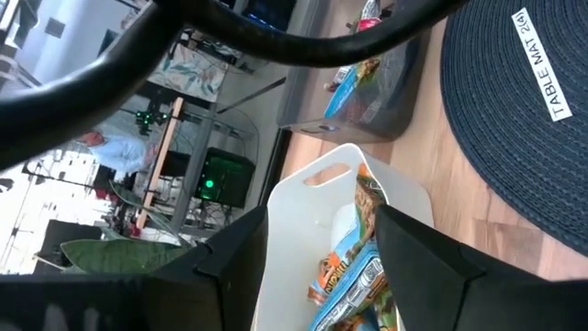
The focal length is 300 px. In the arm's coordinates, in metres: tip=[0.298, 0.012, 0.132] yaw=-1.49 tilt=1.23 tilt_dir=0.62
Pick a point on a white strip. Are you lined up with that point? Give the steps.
White strip: at (549, 87)
Where the gripper would land if lowered straight down: (514, 278)
Gap right in the image ≈ 0.066 m
Gap up in the image ≈ 0.106 m
Image right, in the arm's axes = (cos(yaw), sin(yaw)) = (cos(-1.49), sin(-1.49)) = (0.081, -0.997)
Image up, in the arm's axes = (-sin(yaw), cos(yaw)) = (0.997, 0.081)
Move = gap right × image right + gap up × image up = 0.066 × (0.081, -0.997) + 0.106 × (0.997, 0.081) = (0.111, -0.057) m
Goal = tip + move = (0.298, 0.012) + (0.111, -0.057) = (0.409, -0.045) m
Distance to move = √(0.111² + (-0.057)²) = 0.125 m
Lined up (within 0.02 m)? 0.125 ≥ 0.02, so no
